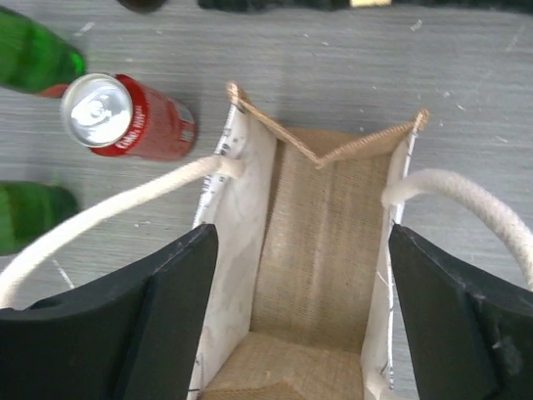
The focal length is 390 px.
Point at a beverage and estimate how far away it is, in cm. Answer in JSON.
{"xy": [113, 114], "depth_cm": 27.8}
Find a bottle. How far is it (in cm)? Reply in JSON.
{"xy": [40, 63], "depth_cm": 34.2}
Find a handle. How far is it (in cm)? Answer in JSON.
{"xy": [33, 255], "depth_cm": 18.9}
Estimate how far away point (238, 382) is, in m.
0.26
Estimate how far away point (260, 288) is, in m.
0.38
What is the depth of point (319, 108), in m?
0.38
